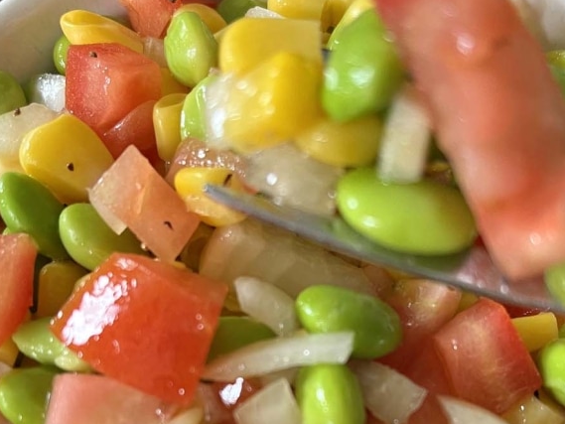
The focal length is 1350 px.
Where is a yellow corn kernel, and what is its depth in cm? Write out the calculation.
Location: (266, 42)
Endpoints: (218, 49), (320, 35)
Apparent size = sqrt((320 - 218)^2 + (49 - 35)^2) = 103 px
True size ≈ 1.2 cm
Depth = focal length * true size / apparent size = 1350 * 1.2 / 103 = 15.7 cm
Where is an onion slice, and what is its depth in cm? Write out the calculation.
Location: (282, 354)
Endpoints: (203, 371), (353, 342)
Apparent size = sqrt((353 - 203)^2 + (371 - 342)^2) = 153 px
True size ≈ 1.7 cm
Depth = focal length * true size / apparent size = 1350 * 1.7 / 153 = 15.0 cm
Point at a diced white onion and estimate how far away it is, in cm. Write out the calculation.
Location: (275, 259)
Endpoints: (206, 245), (367, 278)
Apparent size = sqrt((367 - 206)^2 + (278 - 245)^2) = 164 px
True size ≈ 1.9 cm
Depth = focal length * true size / apparent size = 1350 * 1.9 / 164 = 15.6 cm
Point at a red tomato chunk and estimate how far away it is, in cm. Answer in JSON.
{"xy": [493, 106], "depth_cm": 13.1}
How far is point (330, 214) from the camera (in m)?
0.150
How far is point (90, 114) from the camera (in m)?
0.165
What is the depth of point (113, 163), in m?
0.161
